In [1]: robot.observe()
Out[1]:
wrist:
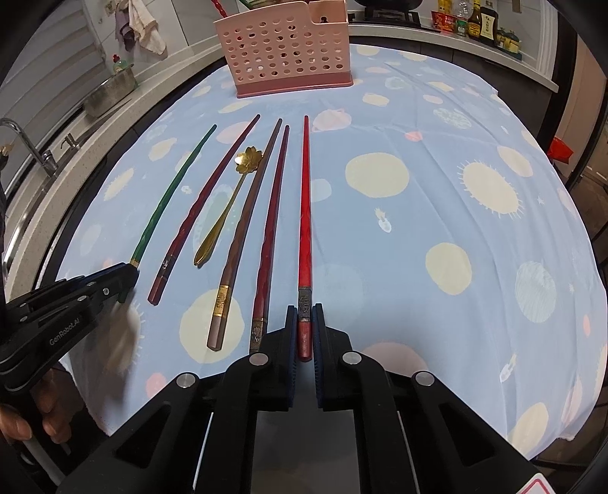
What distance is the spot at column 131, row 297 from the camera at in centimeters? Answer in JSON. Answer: {"estimate_cm": 15}
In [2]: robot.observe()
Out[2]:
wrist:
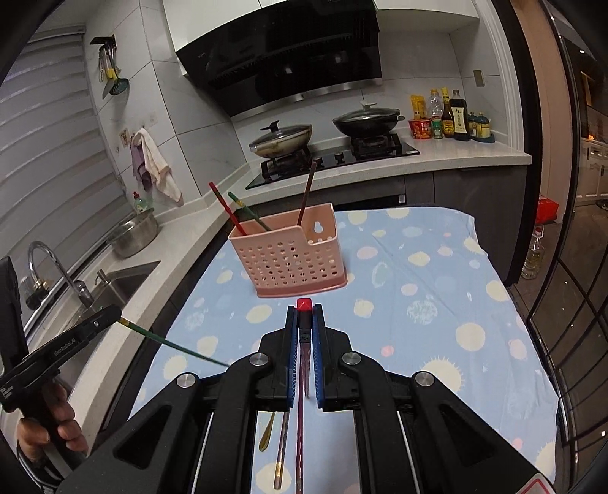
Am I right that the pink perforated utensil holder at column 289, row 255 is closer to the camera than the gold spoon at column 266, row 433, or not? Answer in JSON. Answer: {"estimate": false}
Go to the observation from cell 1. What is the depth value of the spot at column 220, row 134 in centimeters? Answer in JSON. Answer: {"estimate_cm": 24}
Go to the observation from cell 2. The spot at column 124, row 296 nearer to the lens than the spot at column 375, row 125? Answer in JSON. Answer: {"estimate": true}
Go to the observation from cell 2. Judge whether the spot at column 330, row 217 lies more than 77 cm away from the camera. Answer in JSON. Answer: {"estimate": false}
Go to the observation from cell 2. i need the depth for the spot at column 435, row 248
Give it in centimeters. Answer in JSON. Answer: {"estimate_cm": 44}
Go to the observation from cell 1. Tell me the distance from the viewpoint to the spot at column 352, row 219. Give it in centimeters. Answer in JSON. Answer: {"estimate_cm": 15}
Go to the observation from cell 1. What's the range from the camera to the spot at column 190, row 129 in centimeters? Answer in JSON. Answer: {"estimate_cm": 27}
